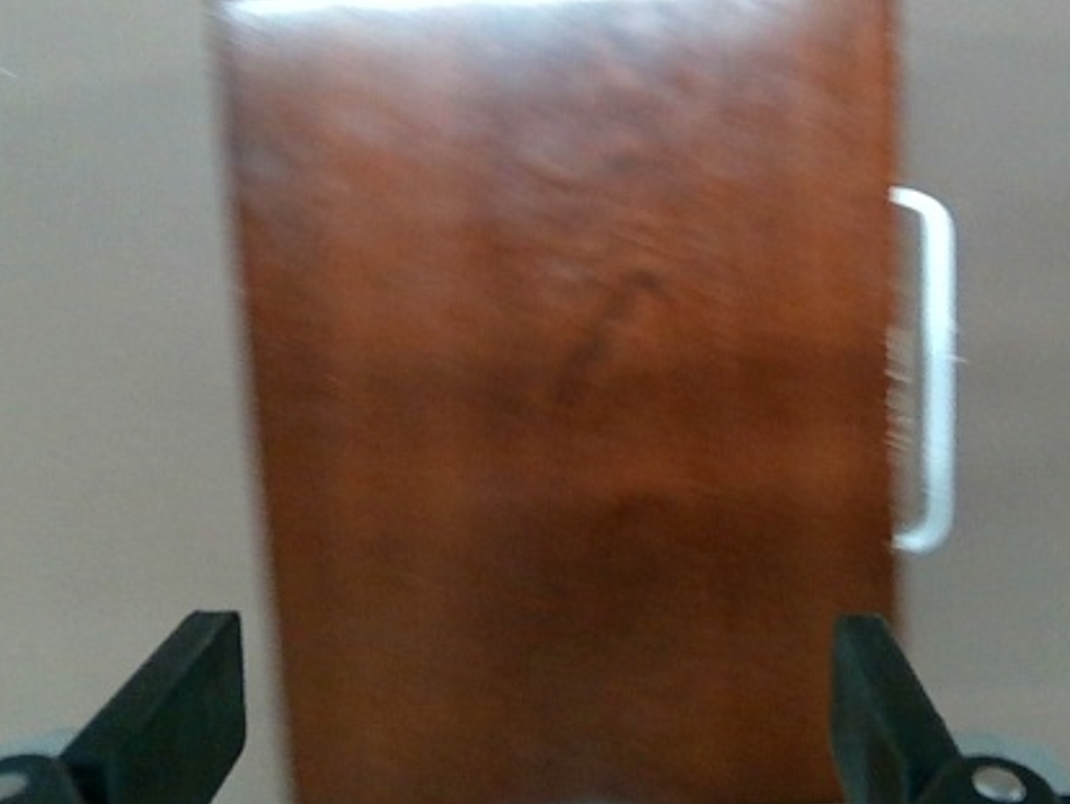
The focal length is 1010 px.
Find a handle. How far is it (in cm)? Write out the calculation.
Pixel: (936, 249)
Edge pixels: (922, 192), (927, 551)
Size in pixels = sqrt((927 - 922)**2 + (551 - 192)**2) = 359 px
Actual size ~ 22.4 cm
Depth = focal length * actual size / size in pixels = 1010 * 22.4 / 359 = 63.0 cm
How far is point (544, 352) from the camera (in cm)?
39.0
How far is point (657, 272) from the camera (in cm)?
38.6
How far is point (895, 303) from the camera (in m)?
0.389
